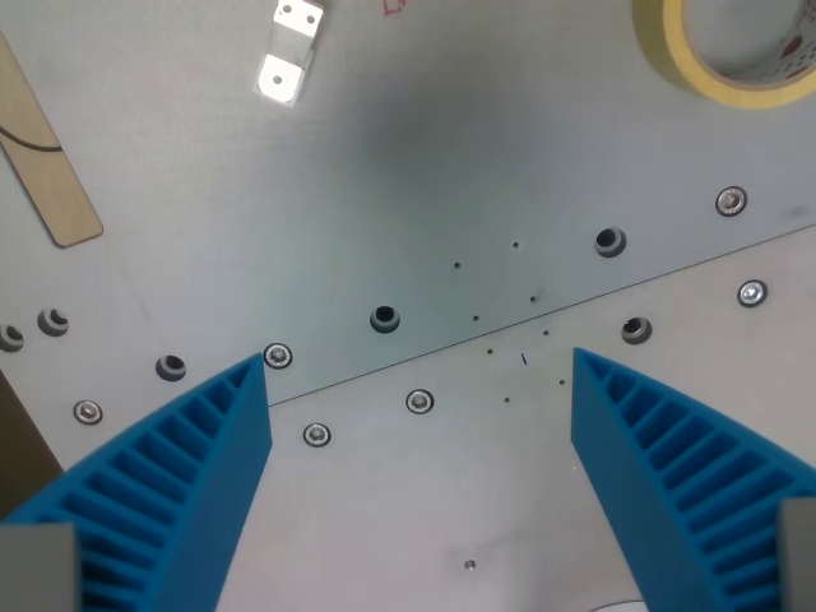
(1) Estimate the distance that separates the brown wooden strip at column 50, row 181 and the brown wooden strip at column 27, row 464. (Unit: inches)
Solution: approximately 7.7 inches
